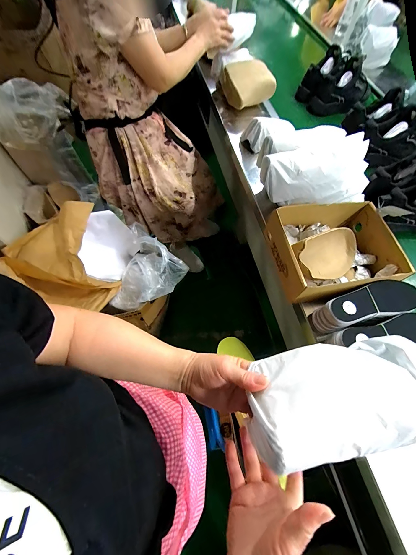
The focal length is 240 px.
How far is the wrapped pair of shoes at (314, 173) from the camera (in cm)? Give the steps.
Edges: (260, 174), (367, 165)
True span ≈ 25.6 cm
Span in pixels = √((367 − 260)² + (174 − 165)²) = 107 px
Depth = focal length × true span ÷ span in pixels = 240 × 25.6 ÷ 107 = 57.4 cm
